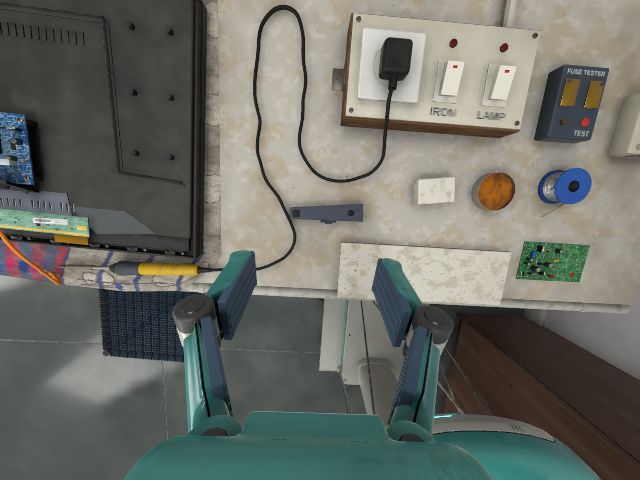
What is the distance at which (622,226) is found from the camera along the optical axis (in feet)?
1.311

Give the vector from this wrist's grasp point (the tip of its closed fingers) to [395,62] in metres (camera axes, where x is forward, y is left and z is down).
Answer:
(0.144, -0.095, -0.241)

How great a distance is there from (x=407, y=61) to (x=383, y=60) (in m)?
0.029

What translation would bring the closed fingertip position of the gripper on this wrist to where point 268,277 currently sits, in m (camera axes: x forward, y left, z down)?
(0.267, 0.089, 0.044)

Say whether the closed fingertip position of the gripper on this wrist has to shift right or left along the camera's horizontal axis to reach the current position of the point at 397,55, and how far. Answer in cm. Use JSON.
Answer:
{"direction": "right", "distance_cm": 9.7}

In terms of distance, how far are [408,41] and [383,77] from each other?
0.043m

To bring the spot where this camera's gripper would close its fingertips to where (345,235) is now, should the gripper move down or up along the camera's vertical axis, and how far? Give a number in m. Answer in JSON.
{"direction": "up", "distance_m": 0.031}

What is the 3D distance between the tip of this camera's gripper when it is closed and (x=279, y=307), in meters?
1.167

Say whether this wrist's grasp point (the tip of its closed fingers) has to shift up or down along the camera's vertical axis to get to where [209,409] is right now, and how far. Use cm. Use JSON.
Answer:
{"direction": "down", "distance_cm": 2.6}

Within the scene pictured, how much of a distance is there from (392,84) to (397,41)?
0.045m

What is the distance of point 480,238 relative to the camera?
398mm

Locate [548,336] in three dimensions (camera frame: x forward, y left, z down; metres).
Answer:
(1.077, -1.086, 0.459)

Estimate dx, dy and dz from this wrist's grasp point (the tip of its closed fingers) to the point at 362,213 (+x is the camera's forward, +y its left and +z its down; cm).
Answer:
(23.7, -7.2, -6.6)

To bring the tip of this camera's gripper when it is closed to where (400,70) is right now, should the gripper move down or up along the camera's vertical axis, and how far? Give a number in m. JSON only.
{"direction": "up", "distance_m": 0.233}

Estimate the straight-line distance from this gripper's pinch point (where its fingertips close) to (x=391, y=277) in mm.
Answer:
43

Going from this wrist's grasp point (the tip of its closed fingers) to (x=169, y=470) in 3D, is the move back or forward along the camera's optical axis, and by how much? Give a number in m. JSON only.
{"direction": "back", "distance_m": 0.095}

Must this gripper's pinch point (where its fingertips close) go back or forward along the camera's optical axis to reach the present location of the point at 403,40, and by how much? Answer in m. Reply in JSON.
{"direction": "forward", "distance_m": 0.140}

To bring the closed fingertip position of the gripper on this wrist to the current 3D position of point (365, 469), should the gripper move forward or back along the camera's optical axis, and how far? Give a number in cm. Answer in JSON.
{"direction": "back", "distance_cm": 9.3}

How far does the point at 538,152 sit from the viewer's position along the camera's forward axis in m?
0.373

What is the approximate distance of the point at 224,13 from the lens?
0.327 m
